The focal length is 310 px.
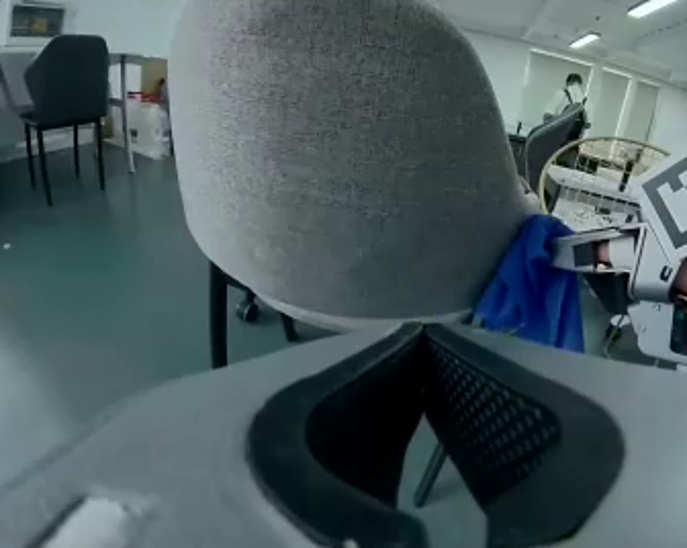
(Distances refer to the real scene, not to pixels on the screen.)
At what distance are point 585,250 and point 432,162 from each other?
0.15 meters

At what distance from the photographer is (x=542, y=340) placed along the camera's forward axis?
0.28m

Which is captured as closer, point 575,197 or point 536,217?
point 536,217

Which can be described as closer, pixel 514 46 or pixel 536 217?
pixel 536 217

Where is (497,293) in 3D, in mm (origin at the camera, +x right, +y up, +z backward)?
(142, -24, -273)

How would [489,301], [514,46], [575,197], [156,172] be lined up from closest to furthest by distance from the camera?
[489,301] → [575,197] → [156,172] → [514,46]

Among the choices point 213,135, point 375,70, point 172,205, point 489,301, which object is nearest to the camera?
point 375,70

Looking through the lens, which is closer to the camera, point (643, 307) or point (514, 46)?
point (643, 307)

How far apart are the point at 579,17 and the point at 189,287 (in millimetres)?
5474

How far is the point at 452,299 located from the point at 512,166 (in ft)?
0.43

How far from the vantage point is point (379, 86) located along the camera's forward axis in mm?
154

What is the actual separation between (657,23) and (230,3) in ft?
17.45

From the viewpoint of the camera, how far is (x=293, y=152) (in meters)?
0.19

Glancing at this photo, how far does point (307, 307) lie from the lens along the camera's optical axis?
0.30 meters

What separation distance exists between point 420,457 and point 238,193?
0.81 metres

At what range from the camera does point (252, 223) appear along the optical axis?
251 millimetres

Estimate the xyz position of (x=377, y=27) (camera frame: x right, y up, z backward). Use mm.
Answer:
(13, 130, -131)

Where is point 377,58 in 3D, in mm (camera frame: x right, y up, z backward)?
(14, 118, -143)

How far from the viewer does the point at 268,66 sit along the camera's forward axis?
0.16m

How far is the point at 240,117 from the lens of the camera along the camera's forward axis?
0.19 metres

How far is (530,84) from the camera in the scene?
344.9 cm

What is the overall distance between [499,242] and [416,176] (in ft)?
0.37

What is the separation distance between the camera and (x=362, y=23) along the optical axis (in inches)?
5.15
